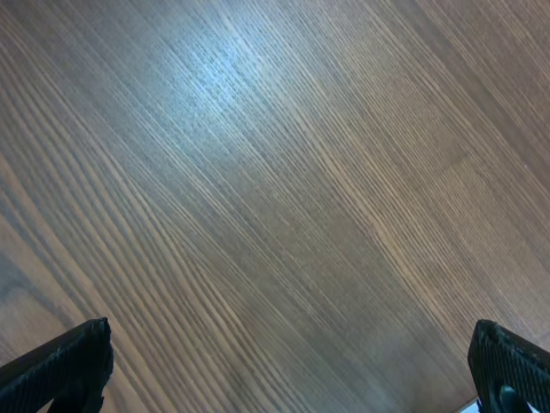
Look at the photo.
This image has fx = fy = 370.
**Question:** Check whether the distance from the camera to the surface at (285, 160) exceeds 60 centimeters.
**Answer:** No.

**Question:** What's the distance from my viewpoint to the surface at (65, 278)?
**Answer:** The depth is 28.9 centimeters.

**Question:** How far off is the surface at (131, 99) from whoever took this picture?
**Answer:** About 28.5 centimeters.

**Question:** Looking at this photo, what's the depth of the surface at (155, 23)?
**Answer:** I'd say 28.3 centimeters.

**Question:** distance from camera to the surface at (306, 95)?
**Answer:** Depth: 28.6 centimeters.

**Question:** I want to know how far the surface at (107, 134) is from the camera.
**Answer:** 28.6 centimeters or so.

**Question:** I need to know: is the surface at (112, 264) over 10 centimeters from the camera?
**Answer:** Yes.

